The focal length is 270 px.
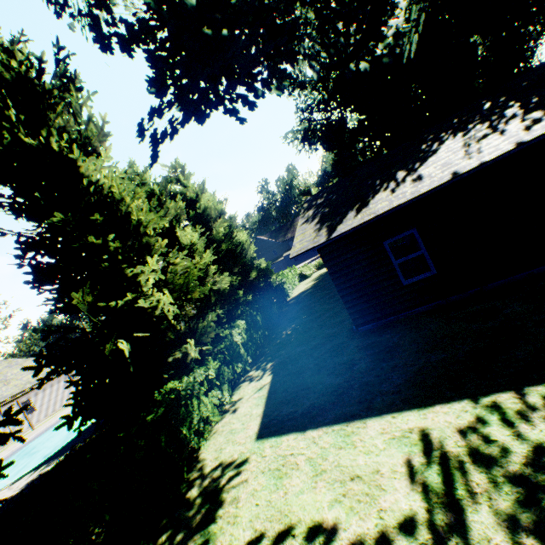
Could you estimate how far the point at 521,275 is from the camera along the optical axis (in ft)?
25.6

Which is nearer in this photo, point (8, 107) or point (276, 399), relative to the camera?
point (276, 399)

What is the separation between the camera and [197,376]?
8.99m

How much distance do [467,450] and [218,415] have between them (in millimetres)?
6453

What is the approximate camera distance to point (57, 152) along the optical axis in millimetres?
9180

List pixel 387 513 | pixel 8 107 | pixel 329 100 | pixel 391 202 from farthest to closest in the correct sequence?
pixel 329 100, pixel 8 107, pixel 391 202, pixel 387 513

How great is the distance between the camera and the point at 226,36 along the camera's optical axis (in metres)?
6.15

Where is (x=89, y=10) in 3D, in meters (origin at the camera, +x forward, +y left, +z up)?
(5.97, 4.00, 5.74)

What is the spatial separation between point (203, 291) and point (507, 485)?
876 centimetres

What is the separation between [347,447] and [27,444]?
1070 inches

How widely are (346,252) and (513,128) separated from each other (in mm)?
5398

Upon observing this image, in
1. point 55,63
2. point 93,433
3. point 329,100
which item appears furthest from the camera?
point 329,100

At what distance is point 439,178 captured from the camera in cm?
724

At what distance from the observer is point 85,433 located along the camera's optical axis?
48.6ft

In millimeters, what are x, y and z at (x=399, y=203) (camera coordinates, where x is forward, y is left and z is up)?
(7410, -3462, 1887)

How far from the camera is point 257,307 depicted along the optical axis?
52.3 feet

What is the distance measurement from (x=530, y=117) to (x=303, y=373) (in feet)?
31.3

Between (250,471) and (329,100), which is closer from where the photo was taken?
(250,471)

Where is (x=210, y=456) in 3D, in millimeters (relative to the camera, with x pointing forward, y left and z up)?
(7008, 1588, -4741)

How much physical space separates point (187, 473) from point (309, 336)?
6.90 metres

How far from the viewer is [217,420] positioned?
8.20m

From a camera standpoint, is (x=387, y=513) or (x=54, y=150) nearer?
(x=387, y=513)

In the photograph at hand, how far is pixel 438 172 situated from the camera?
25.0ft
